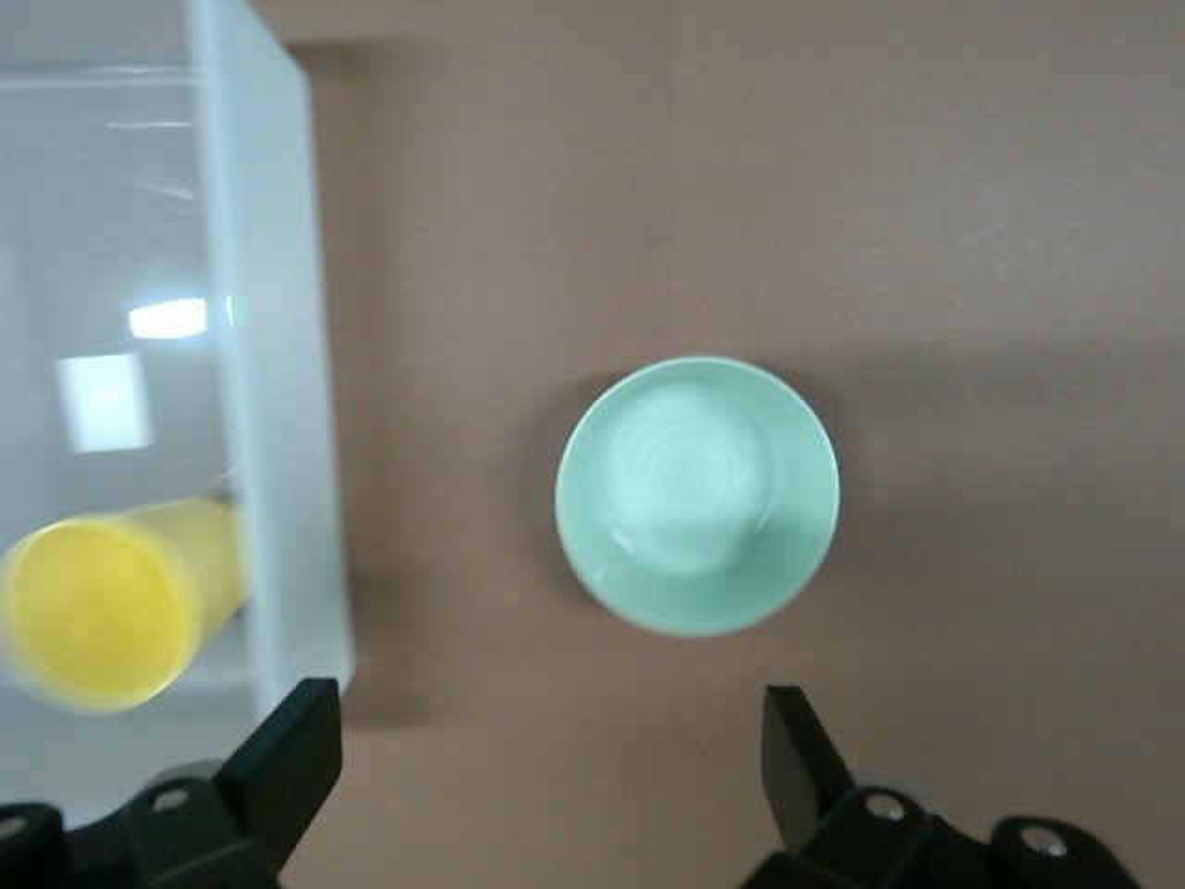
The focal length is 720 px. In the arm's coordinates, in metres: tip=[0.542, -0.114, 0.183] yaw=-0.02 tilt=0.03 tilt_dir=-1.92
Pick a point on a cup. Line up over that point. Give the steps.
Cup: at (117, 597)
Where the gripper would land: (577, 559)
Error right in the picture: about -0.185 m
Error up in the picture: about -0.006 m
Picture right, in the arm's axes = (cos(yaw), sin(yaw)) = (cos(-0.02), sin(-0.02)) = (1.000, -0.020)
Picture up, in the arm's axes = (-sin(yaw), cos(yaw)) = (0.020, 1.000)
Move = error right * picture right + error up * picture up = -0.185 * (1.000, -0.020) + (-0.006) * (0.020, 1.000) = (-0.185, -0.002) m
Target = tip + move = (0.542, -0.114) + (-0.185, -0.002) = (0.357, -0.116) m
Length of the move = sqrt((-0.185)^2 + (-0.002)^2) = 0.185 m
Lined up already (within 0.02 m)? 0.185 >= 0.02, so no
